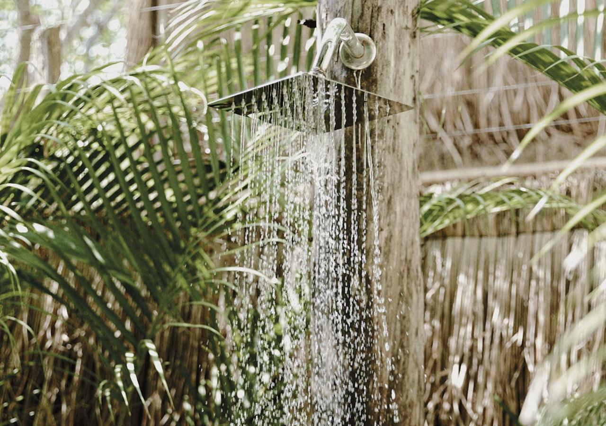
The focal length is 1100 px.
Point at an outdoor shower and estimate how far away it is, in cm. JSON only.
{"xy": [320, 84], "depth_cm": 158.8}
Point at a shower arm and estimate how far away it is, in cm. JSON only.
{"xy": [348, 48], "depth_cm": 177.6}
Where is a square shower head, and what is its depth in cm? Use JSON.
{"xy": [314, 91], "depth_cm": 163.8}
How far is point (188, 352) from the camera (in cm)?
265.3
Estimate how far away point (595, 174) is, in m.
2.555
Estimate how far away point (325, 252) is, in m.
1.821
